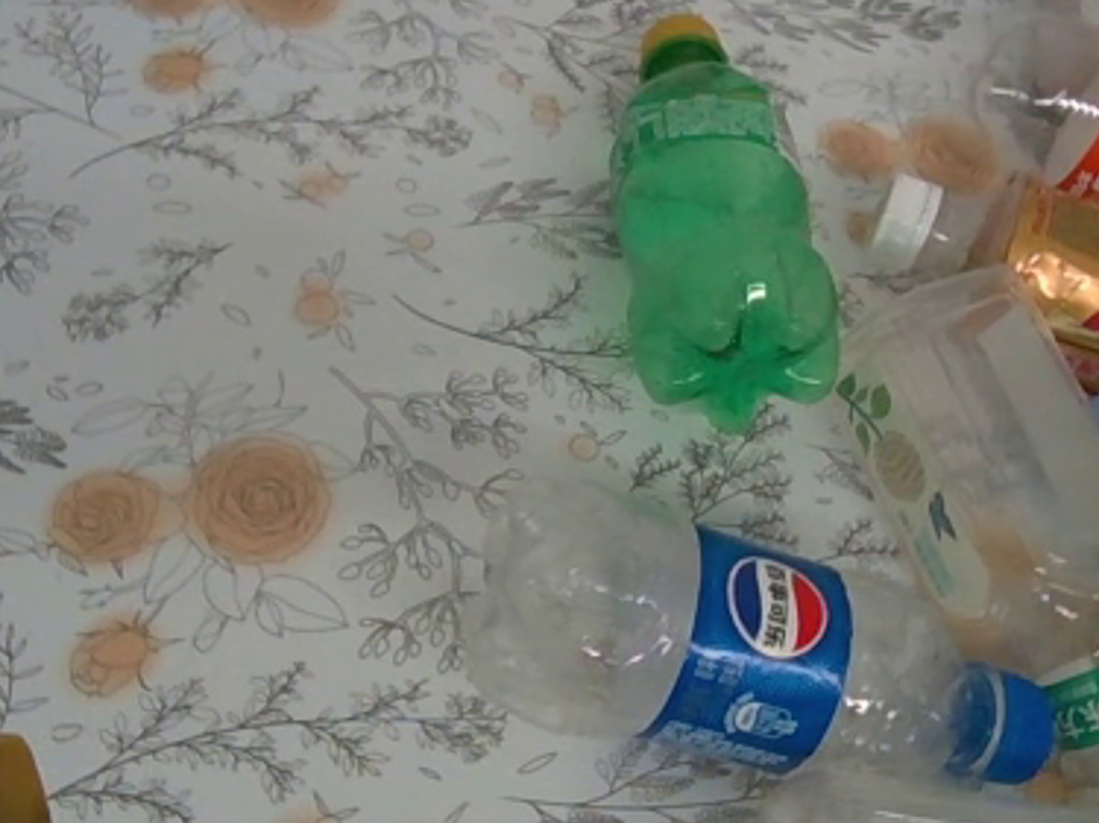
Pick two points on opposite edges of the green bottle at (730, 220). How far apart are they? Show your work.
True size ≈ 5.7 cm
Endpoints: (621, 234), (807, 211)
Size in pixels = √((807 - 621)² + (234 - 211)²) = 187 px
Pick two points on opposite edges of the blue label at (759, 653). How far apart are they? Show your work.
True size ≈ 5.1 cm
Endpoints: (732, 759), (785, 555)
Size in pixels = √((785 - 732)² + (759 - 555)²) = 211 px
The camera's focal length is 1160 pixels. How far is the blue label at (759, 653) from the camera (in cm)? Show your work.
Distance from the camera = focal length × true size / size in pixels = 1160 × 5.1 / 211 = 28.0 cm
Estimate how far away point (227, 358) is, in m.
0.347
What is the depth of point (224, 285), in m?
0.360
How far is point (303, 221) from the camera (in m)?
0.377
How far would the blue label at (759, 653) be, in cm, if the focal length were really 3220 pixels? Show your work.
Distance from the camera = focal length × true size / size in pixels = 3220 × 5.1 / 211 = 77.8 cm
